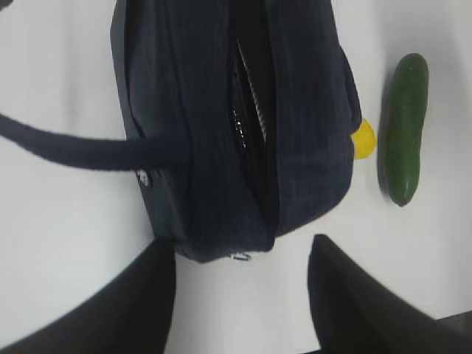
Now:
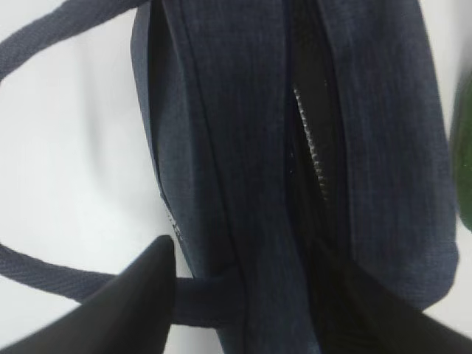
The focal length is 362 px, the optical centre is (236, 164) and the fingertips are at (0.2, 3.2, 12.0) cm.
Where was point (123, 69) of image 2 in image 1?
[102, 53]
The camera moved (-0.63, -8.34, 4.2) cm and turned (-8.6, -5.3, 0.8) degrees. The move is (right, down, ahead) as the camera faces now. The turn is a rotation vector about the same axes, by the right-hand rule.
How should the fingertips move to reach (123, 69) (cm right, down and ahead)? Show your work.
Same point in image 1: (102, 53)
Lens distortion: small
Corrected for the turn = (102, 53) rotated by (8.6, 5.3, -0.8) degrees = (130, -4)
Disparity in y = -4 - 69 = -73 px
Pixels from centre = -4 - 164 = -168 px
Depth = (focal length * move down - pixels from centre * move ahead) / disparity = (362 * (-8.34) - (-168) * 4.2) / (-73) = (-3019.08 - (-705.6)) / (-73) = -2313.48 / (-73) = 31.7 cm
Right of the camera = (x - centre x) * depth / focal length = (123 - 236) * 31.7 / 362 = -9.9 cm
Down from the camera = (y - centre y) * depth / focal length = (69 - 164) * 31.7 / 362 = -8.3 cm
Offset = (right, down, depth) - fingertips = (-9.9, -8.3, 31.7) - (0.2, 3.2, 12.0) = (-10.1, -11.5, 19.7) cm
Would the fingertips close on that exact spot? no
